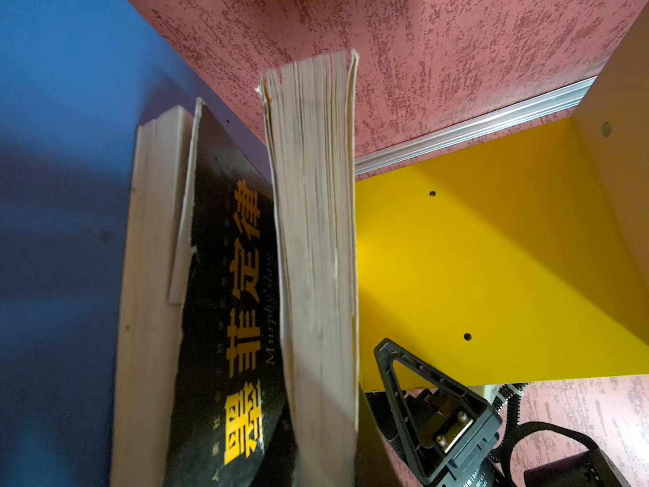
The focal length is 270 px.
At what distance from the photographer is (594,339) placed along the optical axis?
0.209 meters

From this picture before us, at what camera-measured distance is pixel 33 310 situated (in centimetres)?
7.5

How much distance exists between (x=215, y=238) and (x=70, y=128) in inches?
2.23

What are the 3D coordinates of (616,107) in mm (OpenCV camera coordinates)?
(210, -91, 196)

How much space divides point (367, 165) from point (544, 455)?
2.358 ft

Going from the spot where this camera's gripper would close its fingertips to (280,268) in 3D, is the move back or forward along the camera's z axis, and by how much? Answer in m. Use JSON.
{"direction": "back", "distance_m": 0.018}

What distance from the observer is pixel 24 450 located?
0.224 ft

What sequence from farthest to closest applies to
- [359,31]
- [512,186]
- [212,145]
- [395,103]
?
[395,103], [359,31], [512,186], [212,145]

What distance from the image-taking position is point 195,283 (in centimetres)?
9.4

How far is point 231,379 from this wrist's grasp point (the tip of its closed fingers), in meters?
0.041

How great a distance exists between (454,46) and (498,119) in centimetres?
31.0

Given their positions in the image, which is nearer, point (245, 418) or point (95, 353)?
point (95, 353)

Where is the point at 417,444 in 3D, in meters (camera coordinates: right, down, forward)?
(0.061, 0.124, 0.181)

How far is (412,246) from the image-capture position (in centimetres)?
26.9

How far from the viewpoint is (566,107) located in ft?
1.961

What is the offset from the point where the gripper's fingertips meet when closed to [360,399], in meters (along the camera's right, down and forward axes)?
(0.011, -0.007, -0.014)

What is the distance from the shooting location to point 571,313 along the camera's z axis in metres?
0.217

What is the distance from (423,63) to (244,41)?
269 millimetres

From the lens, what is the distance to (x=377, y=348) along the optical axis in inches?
8.08

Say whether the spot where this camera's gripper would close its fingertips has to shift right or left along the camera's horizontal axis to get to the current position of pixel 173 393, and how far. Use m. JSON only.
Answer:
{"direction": "left", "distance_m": 0.045}

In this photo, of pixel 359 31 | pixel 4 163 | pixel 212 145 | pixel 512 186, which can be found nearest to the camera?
pixel 4 163

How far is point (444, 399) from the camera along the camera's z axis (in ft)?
0.651

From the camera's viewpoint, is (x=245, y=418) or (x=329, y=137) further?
(x=245, y=418)

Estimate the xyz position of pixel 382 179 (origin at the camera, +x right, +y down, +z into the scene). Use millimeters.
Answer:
(62, -64, 293)

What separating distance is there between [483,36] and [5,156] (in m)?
0.514

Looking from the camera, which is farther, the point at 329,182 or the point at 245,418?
the point at 245,418
